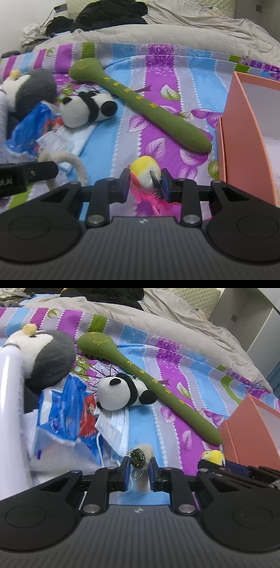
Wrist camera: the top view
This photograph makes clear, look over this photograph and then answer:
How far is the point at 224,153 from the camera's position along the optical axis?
0.204 metres

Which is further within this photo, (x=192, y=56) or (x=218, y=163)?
(x=192, y=56)

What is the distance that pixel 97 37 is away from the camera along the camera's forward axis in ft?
1.470

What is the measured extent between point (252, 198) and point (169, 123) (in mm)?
202

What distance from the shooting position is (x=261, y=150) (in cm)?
9.9

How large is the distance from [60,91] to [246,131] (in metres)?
0.405

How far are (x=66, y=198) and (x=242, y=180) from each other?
14.3 cm

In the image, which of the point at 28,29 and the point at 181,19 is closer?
the point at 181,19

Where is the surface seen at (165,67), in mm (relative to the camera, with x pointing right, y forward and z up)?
(68, 408, 194)

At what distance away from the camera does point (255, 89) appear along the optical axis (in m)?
0.188

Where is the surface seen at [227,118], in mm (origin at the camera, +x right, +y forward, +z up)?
(124, 206, 30)

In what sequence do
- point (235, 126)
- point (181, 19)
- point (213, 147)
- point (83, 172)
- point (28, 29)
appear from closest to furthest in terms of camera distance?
point (235, 126) < point (83, 172) < point (213, 147) < point (181, 19) < point (28, 29)

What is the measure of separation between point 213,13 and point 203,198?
1078 mm

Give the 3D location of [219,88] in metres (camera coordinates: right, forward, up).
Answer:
(0.189, 0.342, 0.121)

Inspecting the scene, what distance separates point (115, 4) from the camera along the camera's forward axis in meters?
0.633

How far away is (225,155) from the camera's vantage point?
0.198 meters

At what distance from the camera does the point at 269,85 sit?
0.572ft

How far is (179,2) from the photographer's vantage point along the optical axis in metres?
0.661

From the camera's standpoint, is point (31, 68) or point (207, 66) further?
point (31, 68)

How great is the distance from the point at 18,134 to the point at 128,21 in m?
0.729

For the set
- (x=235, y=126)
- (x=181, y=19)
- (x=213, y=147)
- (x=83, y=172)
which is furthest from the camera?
(x=181, y=19)

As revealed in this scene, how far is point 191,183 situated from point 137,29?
0.544m

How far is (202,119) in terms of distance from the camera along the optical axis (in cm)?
28.2
